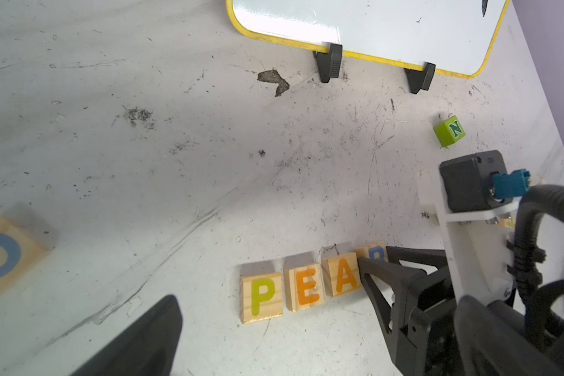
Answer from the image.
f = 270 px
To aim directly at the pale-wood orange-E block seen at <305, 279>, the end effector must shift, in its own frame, down.
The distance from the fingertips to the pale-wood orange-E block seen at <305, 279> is 138 millimeters.
